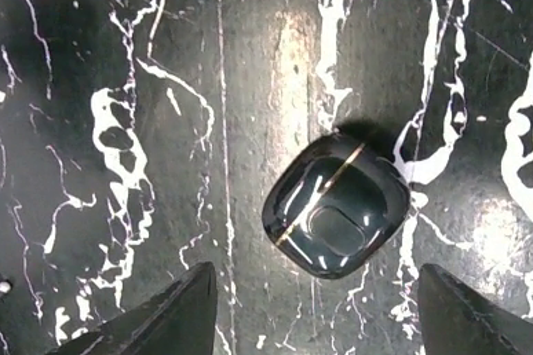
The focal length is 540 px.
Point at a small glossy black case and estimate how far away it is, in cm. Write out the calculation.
Location: (335, 204)
Edges: (287, 258), (382, 154)
Span in the image = sqrt((382 - 287)^2 + (258 - 154)^2) = 141 px
Physical span ≈ 5.2 cm
Distance from the camera = focal length * physical span / span in the image = 540 * 5.2 / 141 = 19.9 cm
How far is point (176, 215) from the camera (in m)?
0.238
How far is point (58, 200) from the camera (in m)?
0.255
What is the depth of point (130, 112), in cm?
22.5
